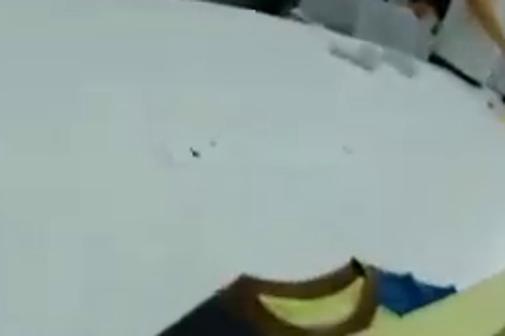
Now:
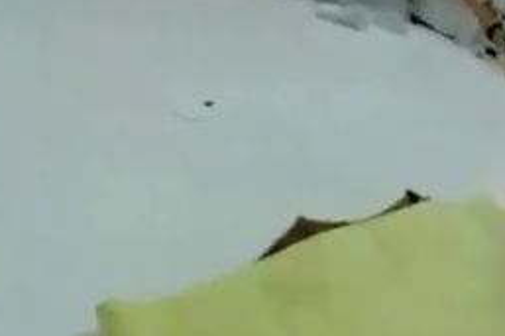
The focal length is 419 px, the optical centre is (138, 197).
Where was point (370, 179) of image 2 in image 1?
[326, 240]
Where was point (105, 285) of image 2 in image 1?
[80, 310]
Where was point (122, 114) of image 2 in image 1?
[120, 156]
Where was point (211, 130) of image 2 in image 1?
[193, 180]
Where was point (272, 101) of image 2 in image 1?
[257, 152]
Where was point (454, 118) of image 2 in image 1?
[437, 179]
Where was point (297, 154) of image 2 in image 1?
[265, 210]
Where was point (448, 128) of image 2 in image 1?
[427, 190]
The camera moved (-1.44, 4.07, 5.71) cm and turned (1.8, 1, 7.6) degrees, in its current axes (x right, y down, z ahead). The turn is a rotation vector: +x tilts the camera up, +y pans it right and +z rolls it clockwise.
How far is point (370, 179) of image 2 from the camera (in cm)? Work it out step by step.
Same point in image 1: (326, 240)
Lens distortion: too large to triangulate
Depth by eye ≈ 28.5 cm
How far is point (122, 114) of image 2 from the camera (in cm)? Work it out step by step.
Same point in image 1: (120, 156)
Lens distortion: small
Corrected for the turn = (120, 156) rotated by (-1.8, -1, -7.6) degrees = (108, 172)
Disparity in y = 172 − 114 = 58 px
Pixels from centre = 172 − 197 = -25 px
Depth = (focal length × move down − pixels from centre × move ahead) / disparity = (419 × 4.07 − (-25) × 5.71) / 58 = (1705.33 − (-142.75)) / 58 = 1848.08 / 58 = 31.9 cm
